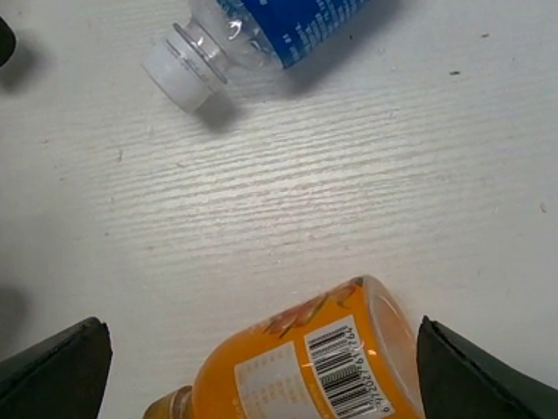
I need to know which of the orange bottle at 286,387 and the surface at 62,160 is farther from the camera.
The surface at 62,160.
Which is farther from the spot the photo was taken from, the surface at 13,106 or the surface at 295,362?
The surface at 13,106 is more distant.
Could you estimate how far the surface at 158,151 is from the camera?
Looks like 29 cm.
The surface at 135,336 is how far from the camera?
Roughly 28 cm from the viewpoint.
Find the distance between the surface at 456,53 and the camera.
Looks like 27 cm.
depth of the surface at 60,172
I'd estimate 29 cm.
